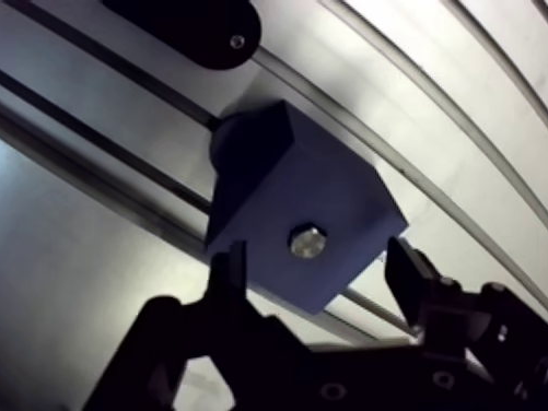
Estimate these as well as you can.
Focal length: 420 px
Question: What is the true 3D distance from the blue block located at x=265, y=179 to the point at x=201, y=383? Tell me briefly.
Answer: Somewhere around 0.240 metres.

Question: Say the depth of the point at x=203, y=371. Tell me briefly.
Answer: Its depth is about 0.338 metres.

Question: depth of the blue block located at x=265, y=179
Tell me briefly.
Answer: The blue block located at x=265, y=179 sits about 0.186 metres away.

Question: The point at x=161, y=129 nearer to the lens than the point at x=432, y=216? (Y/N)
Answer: Y

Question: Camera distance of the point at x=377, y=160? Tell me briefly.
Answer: Roughly 0.260 metres.

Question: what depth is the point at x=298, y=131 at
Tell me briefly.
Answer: About 0.199 metres.

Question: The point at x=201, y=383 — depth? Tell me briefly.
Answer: 0.346 metres.

